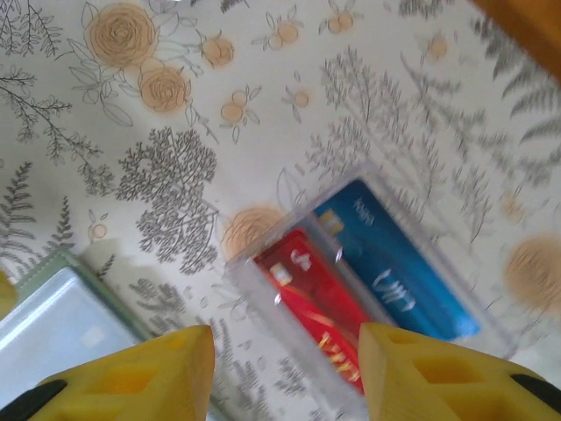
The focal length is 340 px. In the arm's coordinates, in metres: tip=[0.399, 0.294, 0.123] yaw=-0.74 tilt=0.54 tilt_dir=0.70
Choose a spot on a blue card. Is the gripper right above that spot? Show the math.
Blue card: at (394, 272)
Going straight down, the gripper lands at: (270, 291)
Gap right in the picture ≈ 0.052 m
Gap up in the picture ≈ 0.014 m
Picture right, in the arm's axes = (cos(yaw), sin(yaw)) = (cos(-0.74), sin(-0.74)) = (0.738, -0.674)
Picture up, in the arm's axes = (-sin(yaw), cos(yaw)) = (0.674, 0.738)
Move = gap right × picture right + gap up × picture up = 0.052 × (0.738, -0.674) + 0.014 × (0.674, 0.738) = (0.048, -0.025) m
New position = tip + move = (0.399, 0.294) + (0.048, -0.025) = (0.447, 0.269) m
Distance to move = √(0.048² + (-0.025)²) = 0.054 m
Lined up (within 0.02 m)? 0.054 ≥ 0.02, so no
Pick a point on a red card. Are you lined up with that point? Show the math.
Red card: at (316, 311)
Going straight down, the gripper lands at: (270, 291)
Gap right in the picture ≈ 0.020 m
Gap up in the picture ≈ -0.007 m
Picture right, in the arm's axes = (cos(yaw), sin(yaw)) = (cos(-0.74), sin(-0.74)) = (0.738, -0.674)
Picture up, in the arm's axes = (-sin(yaw), cos(yaw)) = (0.674, 0.738)
Move = gap right × picture right + gap up × picture up = 0.020 × (0.738, -0.674) + (-0.007) × (0.674, 0.738) = (0.010, -0.019) m
New position = tip + move = (0.399, 0.294) + (0.010, -0.019) = (0.409, 0.275) m
Distance to move = √(0.010² + (-0.019)²) = 0.021 m
Lined up (within 0.02 m)? 0.021 ≥ 0.02, so no
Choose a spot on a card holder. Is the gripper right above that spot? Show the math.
Card holder: at (60, 325)
Going straight down, the gripper lands at: (270, 291)
Gap right in the picture ≈ -0.113 m
Gap up in the picture ≈ -0.015 m
Picture right, in the arm's axes = (cos(yaw), sin(yaw)) = (cos(-0.74), sin(-0.74)) = (0.738, -0.674)
Picture up, in the arm's axes = (-sin(yaw), cos(yaw)) = (0.674, 0.738)
Move = gap right × picture right + gap up × picture up = -0.113 × (0.738, -0.674) + (-0.015) × (0.674, 0.738) = (-0.094, 0.065) m
New position = tip + move = (0.399, 0.294) + (-0.094, 0.065) = (0.305, 0.359) m
Distance to move = √((-0.094)² + 0.065²) = 0.114 m
Lined up (within 0.02 m)? 0.114 ≥ 0.02, so no
